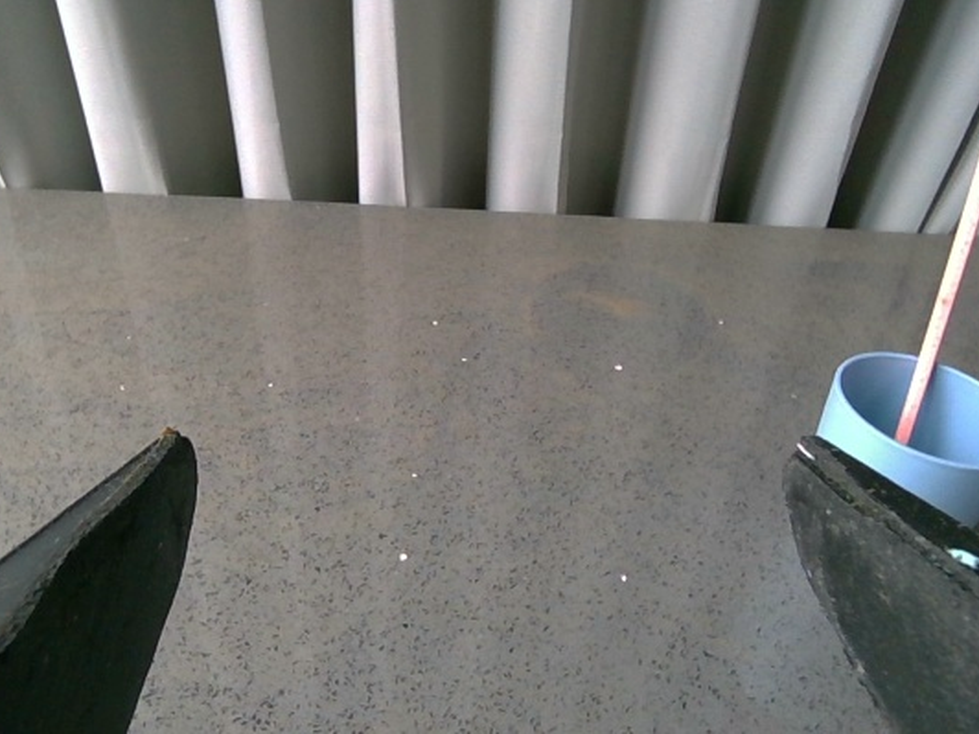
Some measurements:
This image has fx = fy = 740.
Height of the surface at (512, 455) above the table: 0.0 centimetres
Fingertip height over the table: 23.6 centimetres
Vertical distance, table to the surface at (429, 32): 18.2 centimetres
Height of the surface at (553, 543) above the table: 0.0 centimetres
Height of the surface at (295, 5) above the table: 20.0 centimetres
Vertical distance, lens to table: 30.7 centimetres
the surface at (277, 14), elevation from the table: 19.4 centimetres
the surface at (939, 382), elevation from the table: 9.5 centimetres
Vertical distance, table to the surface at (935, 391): 8.9 centimetres
